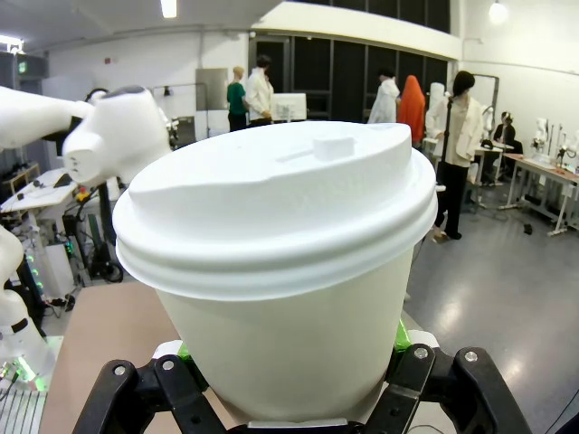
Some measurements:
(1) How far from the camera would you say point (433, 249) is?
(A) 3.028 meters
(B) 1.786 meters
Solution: (A)
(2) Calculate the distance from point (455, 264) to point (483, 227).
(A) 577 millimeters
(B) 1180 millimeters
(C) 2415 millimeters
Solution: (B)
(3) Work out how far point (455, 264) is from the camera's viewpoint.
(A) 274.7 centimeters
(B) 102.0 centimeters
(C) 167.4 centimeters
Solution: (A)
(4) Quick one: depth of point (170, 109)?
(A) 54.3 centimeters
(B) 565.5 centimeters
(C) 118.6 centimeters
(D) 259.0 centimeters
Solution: (B)
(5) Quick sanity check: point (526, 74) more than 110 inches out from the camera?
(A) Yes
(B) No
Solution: (A)
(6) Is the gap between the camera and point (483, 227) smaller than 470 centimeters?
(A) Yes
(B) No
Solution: (A)
